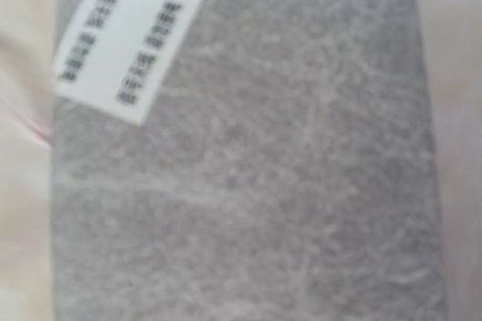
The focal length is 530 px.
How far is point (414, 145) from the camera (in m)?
0.077
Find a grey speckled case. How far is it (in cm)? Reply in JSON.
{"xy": [251, 299], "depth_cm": 7.7}
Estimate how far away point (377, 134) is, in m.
0.077
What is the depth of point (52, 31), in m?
0.220
